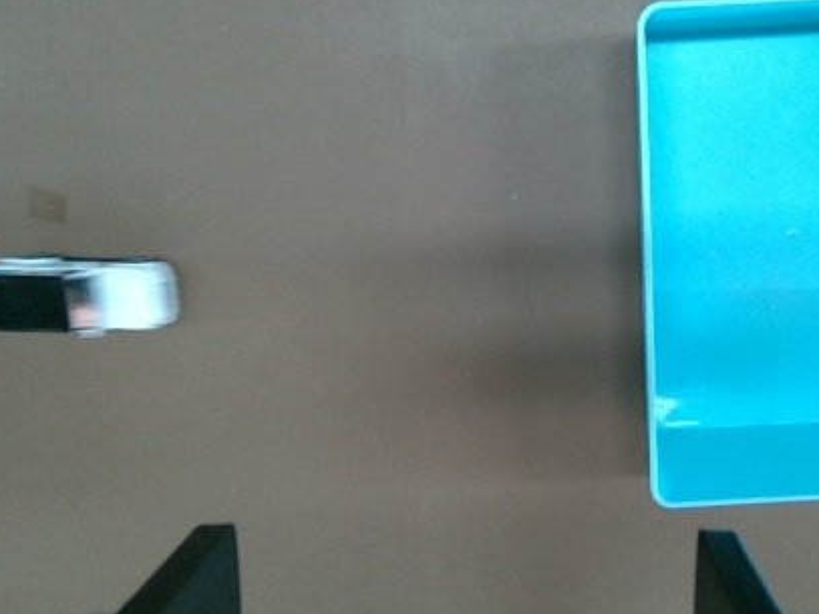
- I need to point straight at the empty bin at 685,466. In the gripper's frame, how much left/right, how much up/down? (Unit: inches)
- right by 4.9 inches, down by 4.9 inches
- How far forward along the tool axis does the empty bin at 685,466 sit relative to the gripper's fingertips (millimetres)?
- 369 millimetres
